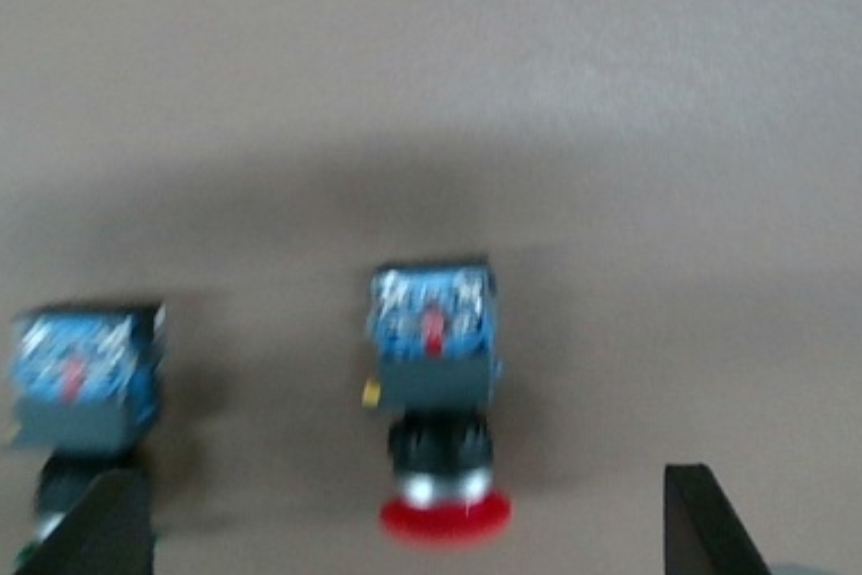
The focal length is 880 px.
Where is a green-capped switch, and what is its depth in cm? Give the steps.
Pixel: (87, 390)
Endpoints: (14, 422), (154, 422)
Span in pixels = 154 - 14 = 140 px
Physical span ~ 3.9 cm
Depth = focal length * physical span / span in pixels = 880 * 3.9 / 140 = 24.5 cm
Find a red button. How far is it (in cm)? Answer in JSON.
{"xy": [446, 519], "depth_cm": 25.4}
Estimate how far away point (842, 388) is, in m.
0.273
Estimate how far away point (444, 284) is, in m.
0.252
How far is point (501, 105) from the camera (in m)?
0.272
